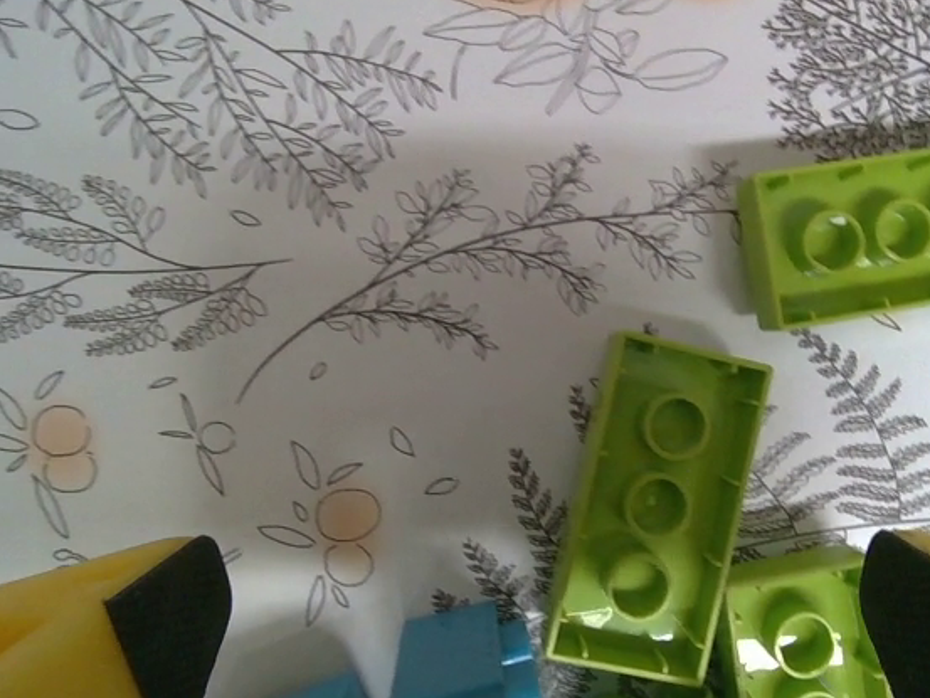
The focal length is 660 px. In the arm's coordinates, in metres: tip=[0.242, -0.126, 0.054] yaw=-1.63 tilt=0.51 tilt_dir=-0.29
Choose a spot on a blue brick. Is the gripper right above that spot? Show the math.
Blue brick: pixel (466, 680)
Going straight down, the gripper lands at: (514, 500)
Error right in the picture ≈ -0.011 m
Error up in the picture ≈ -0.023 m
Picture right, in the arm's axes = (cos(yaw), sin(yaw)) = (cos(-1.63), sin(-1.63)) = (-0.059, -0.998)
Picture up, in the arm's axes = (-sin(yaw), cos(yaw)) = (0.998, -0.059)
Move = error right × picture right + error up × picture up = -0.011 × (-0.059, -0.998) + (-0.023) × (0.998, -0.059) = (-0.022, 0.012) m
New position = tip + move = (0.242, -0.126) + (-0.022, 0.012) = (0.220, -0.114) m
Distance to move = √((-0.022)² + 0.012²) = 0.025 m
Lined up (within 0.02 m)? 0.025 ≥ 0.02, so no
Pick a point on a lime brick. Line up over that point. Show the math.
Lime brick: pixel (660, 502)
Going straight down, the gripper lands at: (514, 500)
Error right in the picture ≈ 0.028 m
Error up in the picture ≈ 0.001 m
Picture right, in the arm's axes = (cos(yaw), sin(yaw)) = (cos(-1.63), sin(-1.63)) = (-0.059, -0.998)
Picture up, in the arm's axes = (-sin(yaw), cos(yaw)) = (0.998, -0.059)
Move = error right × picture right + error up × picture up = 0.028 × (-0.059, -0.998) + 0.001 × (0.998, -0.059) = (-0.001, -0.028) m
New position = tip + move = (0.242, -0.126) + (-0.001, -0.028) = (0.241, -0.154) m
Distance to move = √((-0.001)² + (-0.028)²) = 0.028 m
Lined up before moving (within 0.02 m)? 0.028 ≥ 0.02, so no
